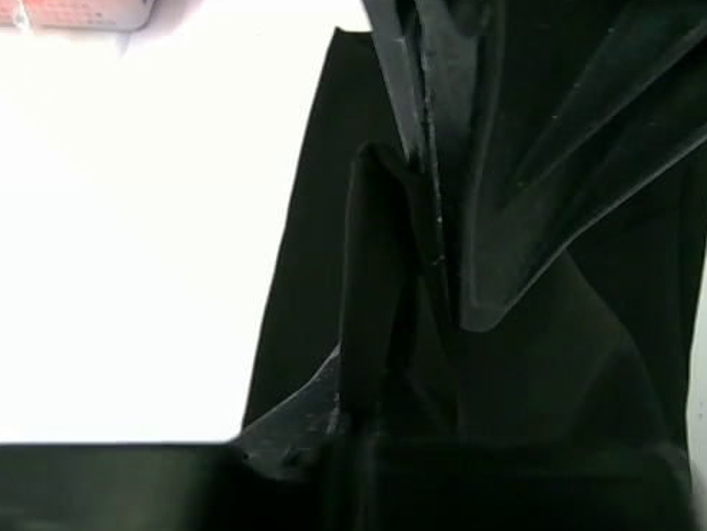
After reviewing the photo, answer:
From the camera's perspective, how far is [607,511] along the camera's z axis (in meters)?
0.030

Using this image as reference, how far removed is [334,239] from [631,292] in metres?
0.190

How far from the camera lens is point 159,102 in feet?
1.511

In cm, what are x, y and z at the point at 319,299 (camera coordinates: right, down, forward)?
(-2.2, 2.3, 37.3)

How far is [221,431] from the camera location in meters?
0.371

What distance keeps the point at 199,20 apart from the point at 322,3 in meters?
0.105

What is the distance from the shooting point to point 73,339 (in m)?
0.420

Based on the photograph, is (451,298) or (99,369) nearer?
(451,298)

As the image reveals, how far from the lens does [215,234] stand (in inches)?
16.30

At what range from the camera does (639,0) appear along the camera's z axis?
0.090 metres

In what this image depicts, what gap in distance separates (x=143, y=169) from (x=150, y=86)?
73mm

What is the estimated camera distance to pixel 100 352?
0.411m

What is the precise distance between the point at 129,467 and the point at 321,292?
1.118 ft

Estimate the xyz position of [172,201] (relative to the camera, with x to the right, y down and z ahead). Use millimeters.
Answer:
(-134, -48, 431)

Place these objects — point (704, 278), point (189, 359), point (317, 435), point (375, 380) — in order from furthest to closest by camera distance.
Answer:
point (189, 359), point (704, 278), point (375, 380), point (317, 435)

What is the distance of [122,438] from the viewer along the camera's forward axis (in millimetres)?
389

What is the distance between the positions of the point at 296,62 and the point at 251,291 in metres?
0.180

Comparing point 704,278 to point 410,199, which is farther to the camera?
point 704,278

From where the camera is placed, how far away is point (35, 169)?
47.5cm

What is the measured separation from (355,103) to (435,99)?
0.319 metres

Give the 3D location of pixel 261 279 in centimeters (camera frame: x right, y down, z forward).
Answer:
(-6.3, 1.0, 39.4)

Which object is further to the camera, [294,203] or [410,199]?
[294,203]

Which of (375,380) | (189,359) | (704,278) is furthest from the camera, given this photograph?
(189,359)
